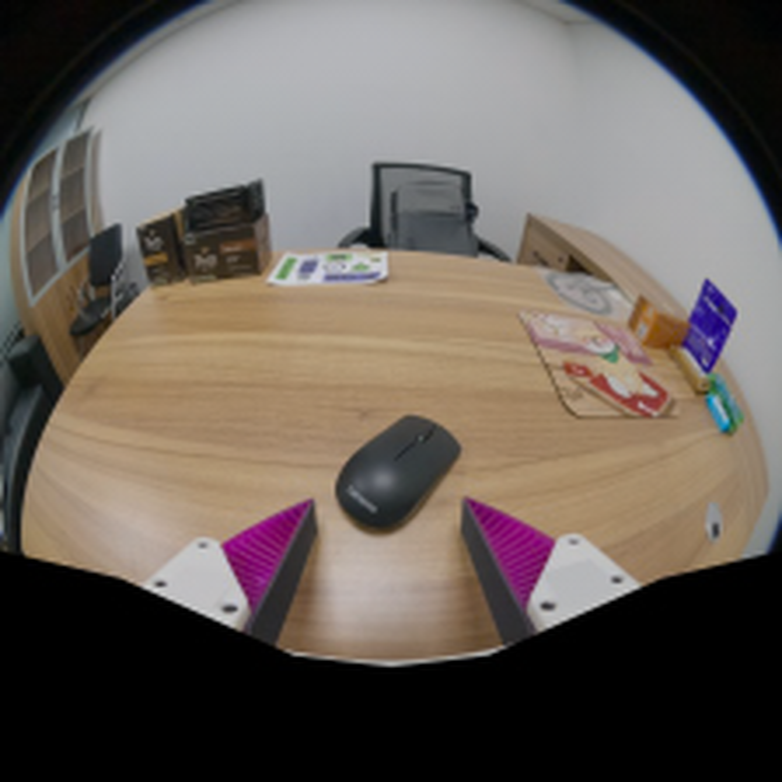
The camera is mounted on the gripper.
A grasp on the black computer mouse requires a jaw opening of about 5.2 cm.
